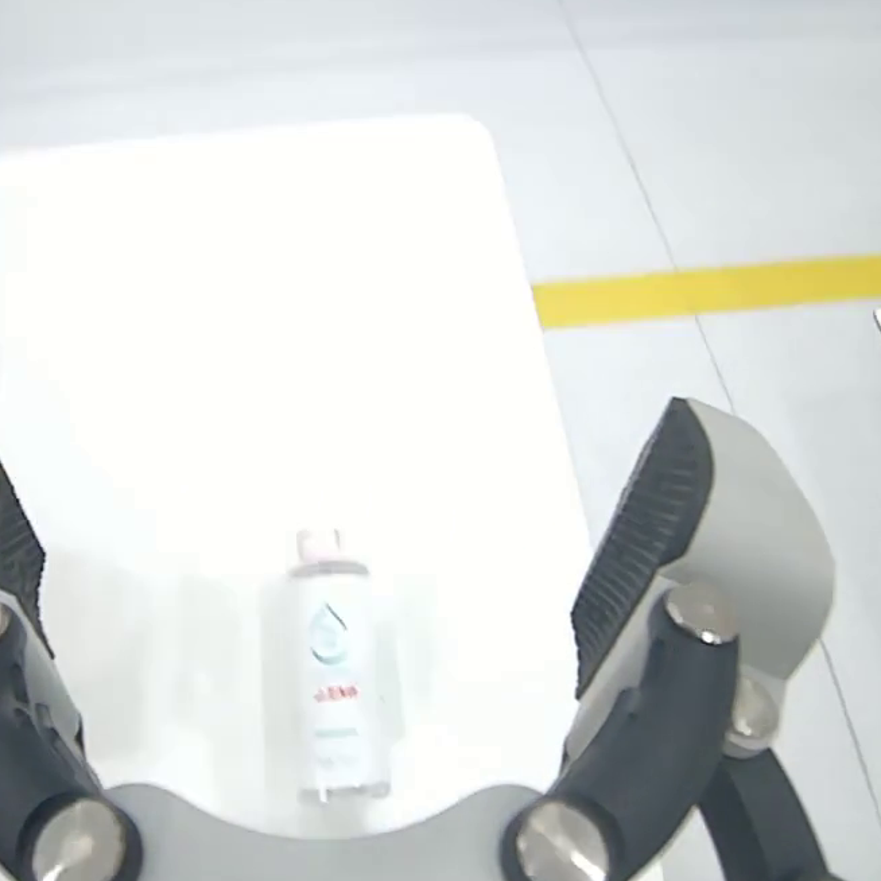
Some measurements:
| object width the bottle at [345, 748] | 32 millimetres |
